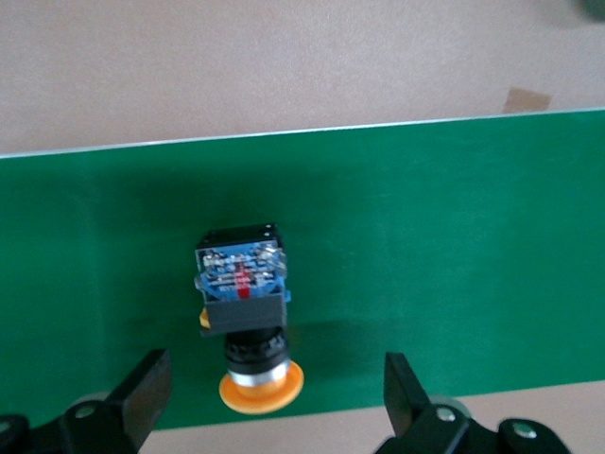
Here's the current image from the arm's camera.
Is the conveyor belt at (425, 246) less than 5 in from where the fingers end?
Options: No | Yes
Yes
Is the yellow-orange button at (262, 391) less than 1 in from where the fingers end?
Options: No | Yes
Yes
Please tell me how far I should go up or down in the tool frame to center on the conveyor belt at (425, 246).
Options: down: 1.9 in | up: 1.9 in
up: 1.9 in
